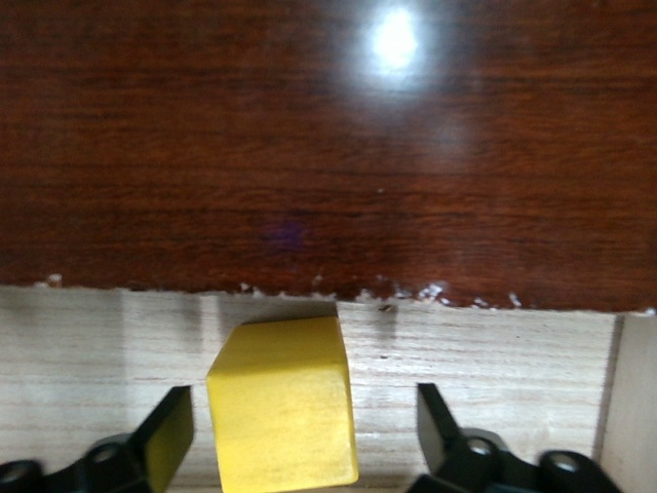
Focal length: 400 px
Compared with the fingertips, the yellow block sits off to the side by 0.3 inches left.
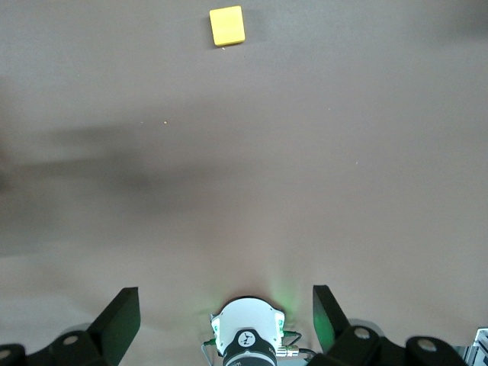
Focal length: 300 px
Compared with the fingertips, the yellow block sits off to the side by 0.7 inches left.
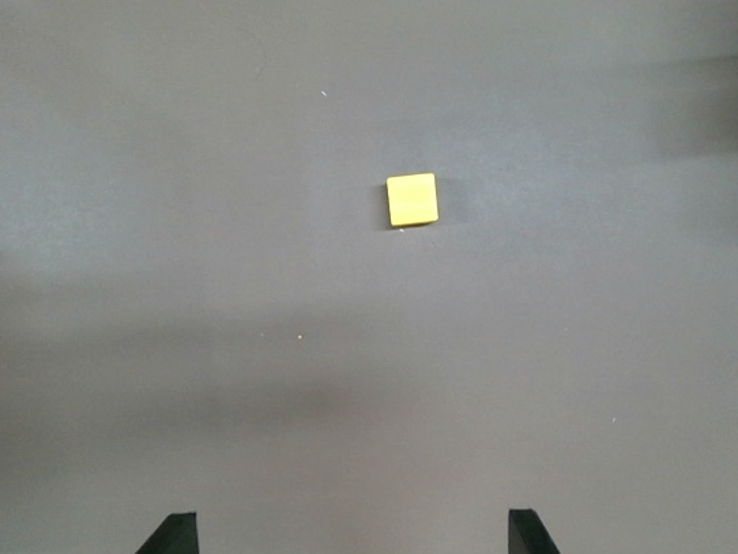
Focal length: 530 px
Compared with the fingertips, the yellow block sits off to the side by 1.5 inches right.
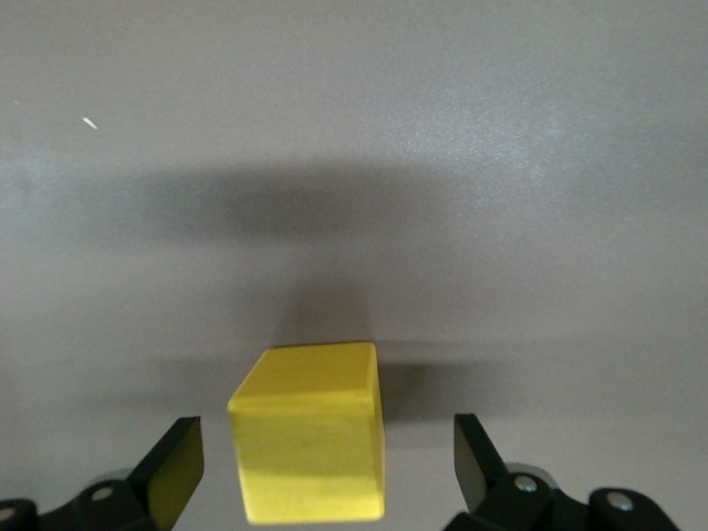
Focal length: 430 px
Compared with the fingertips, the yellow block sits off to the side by 0.3 inches left.
